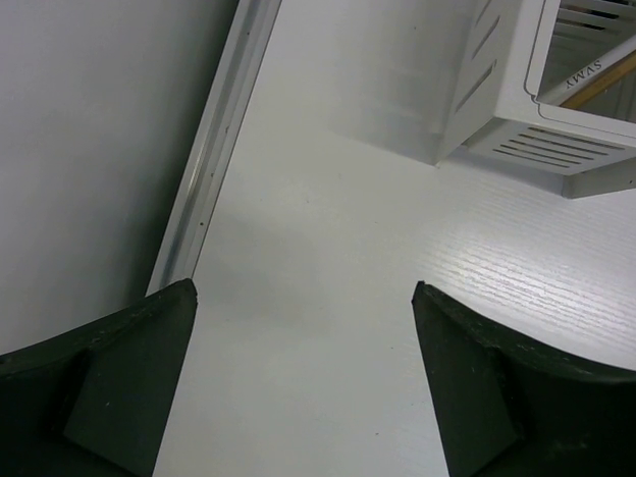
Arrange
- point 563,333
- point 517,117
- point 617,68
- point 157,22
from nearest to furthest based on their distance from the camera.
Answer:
point 517,117 < point 617,68 < point 563,333 < point 157,22

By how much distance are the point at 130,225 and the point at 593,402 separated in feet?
1.224

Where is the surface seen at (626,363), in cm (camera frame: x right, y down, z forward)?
(23.1, 9.4, 29.4)

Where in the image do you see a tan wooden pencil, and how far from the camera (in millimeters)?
(616, 76), 209 millimeters

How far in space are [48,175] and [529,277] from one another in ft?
1.164

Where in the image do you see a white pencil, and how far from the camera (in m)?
(591, 72), 0.212 m

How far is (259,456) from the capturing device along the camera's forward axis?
321mm

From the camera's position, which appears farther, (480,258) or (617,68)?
(480,258)

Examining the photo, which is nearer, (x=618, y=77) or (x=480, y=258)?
(x=618, y=77)

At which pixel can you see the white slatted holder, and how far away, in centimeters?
(522, 106), 17.8 centimeters

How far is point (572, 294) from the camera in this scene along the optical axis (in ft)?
0.978

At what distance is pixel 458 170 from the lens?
307 millimetres

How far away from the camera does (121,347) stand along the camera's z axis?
0.096 metres

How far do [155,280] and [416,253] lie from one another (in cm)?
22.0

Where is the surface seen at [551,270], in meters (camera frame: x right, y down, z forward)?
(0.178, 0.024, 0.300)

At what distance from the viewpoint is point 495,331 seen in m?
0.094

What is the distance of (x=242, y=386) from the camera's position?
322 millimetres

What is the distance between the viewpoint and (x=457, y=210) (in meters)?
0.307

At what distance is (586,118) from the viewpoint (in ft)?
0.575

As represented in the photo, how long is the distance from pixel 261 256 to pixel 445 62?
21.0 cm
